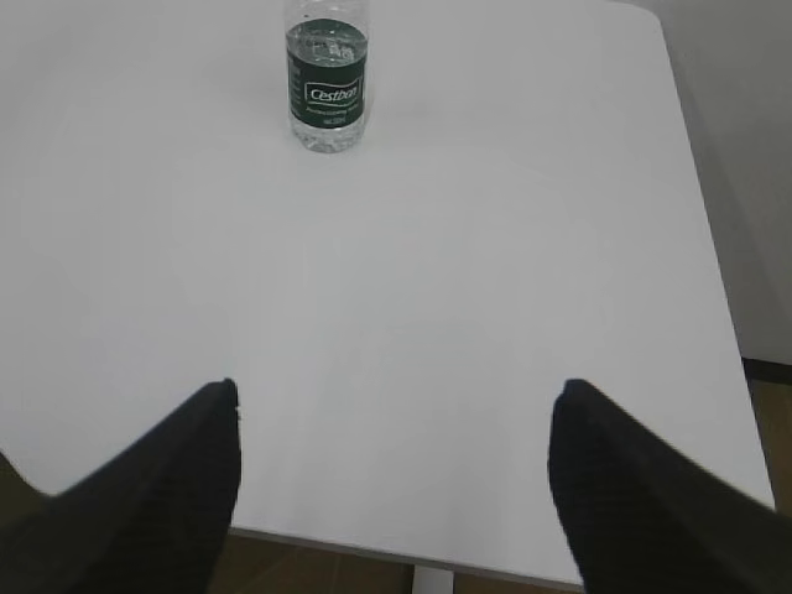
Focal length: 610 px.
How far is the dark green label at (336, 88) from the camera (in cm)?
44.7
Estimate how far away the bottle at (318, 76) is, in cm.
44.1
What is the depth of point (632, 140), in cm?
53.4
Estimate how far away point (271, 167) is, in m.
0.47
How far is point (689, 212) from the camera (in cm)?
48.8
